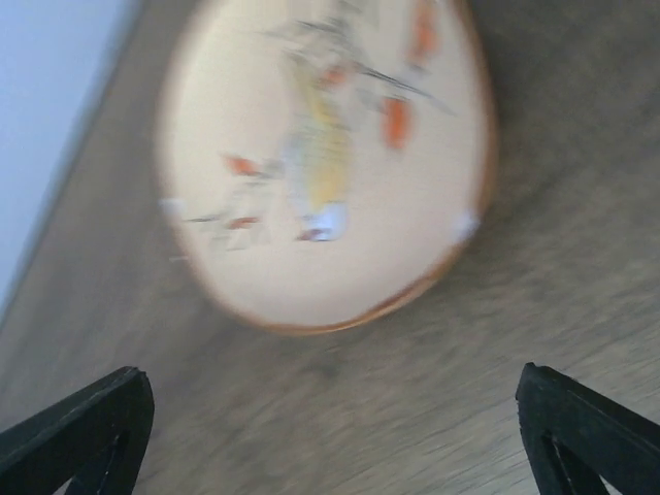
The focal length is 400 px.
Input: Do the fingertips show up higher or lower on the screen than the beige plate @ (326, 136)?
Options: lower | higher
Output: lower
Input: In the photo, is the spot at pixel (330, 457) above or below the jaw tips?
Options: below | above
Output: below
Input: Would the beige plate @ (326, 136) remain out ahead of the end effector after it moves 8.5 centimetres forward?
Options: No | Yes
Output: Yes
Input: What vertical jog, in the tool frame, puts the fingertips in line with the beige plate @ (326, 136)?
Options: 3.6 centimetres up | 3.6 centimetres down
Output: 3.6 centimetres up
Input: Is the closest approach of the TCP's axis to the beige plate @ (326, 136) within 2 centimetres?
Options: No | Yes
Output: No
